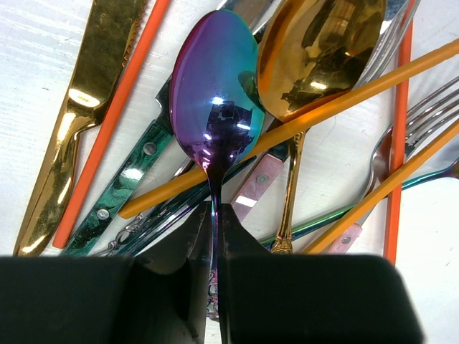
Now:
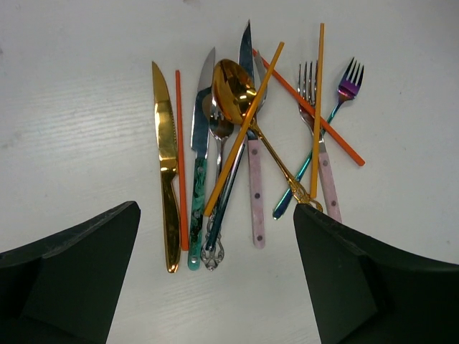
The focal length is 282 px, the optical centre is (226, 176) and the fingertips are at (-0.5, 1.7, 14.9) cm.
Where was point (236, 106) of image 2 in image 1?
[292, 91]
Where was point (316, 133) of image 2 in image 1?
[372, 201]
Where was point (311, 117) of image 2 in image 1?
[385, 173]
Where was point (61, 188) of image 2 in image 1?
out of view
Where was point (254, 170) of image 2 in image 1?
[239, 205]
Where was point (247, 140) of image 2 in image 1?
[266, 153]
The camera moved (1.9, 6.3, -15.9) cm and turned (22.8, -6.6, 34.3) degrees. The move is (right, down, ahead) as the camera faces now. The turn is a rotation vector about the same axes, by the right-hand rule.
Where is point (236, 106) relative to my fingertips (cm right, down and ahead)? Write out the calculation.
Match in image 1: (292, 91)
Lens distortion: small
With the camera's turn undone = (292, 91) rotated by (-22.8, 6.6, -34.3) degrees = (295, 168)
Shift in y = 168 - 106 = 62 px
Pixels from centre = 168 - 176 = -8 px
Depth = (focal length * move down - pixels from centre * move ahead) / shift = (282 * 6.3 - (-8) * (-15.9)) / 62 = (1776.6 - 127.2) / 62 = 1649.4 / 62 = 26.6 cm
Right of the camera = (x - centre x) * depth / focal length = (236 - 226) * 26.6 / 282 = 0.9 cm
Down from the camera = (y - centre y) * depth / focal length = (106 - 176) * 26.6 / 282 = -6.6 cm
From the fingertips = (right, down, depth) - fingertips = (0.9, -6.6, 26.6) - (-0.5, 1.7, 14.9) = (1.4, -8.3, 11.7) cm
Between the fingers? no
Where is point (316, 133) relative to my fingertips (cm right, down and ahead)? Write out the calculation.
Match in image 1: (372, 201)
Lens distortion: small
With the camera's turn undone = (372, 201) rotated by (-22.8, 6.6, -34.3) degrees = (446, 209)
Shift in x = 446 - 316 = 130 px
Pixels from centre = 446 - 226 = 220 px
Depth = (focal length * move right - pixels from centre * move ahead) / shift = (282 * 1.9 - 220 * (-15.9)) / 130 = (535.8 - (-3498)) / 130 = 4033.8 / 130 = 31.0 cm
Right of the camera = (x - centre x) * depth / focal length = (316 - 226) * 31.0 / 282 = 9.9 cm
Down from the camera = (y - centre y) * depth / focal length = (133 - 176) * 31.0 / 282 = -4.7 cm
From the fingertips = (right, down, depth) - fingertips = (9.9, -4.7, 31.0) - (-0.5, 1.7, 14.9) = (10.4, -6.4, 16.1) cm
Between the fingers? no
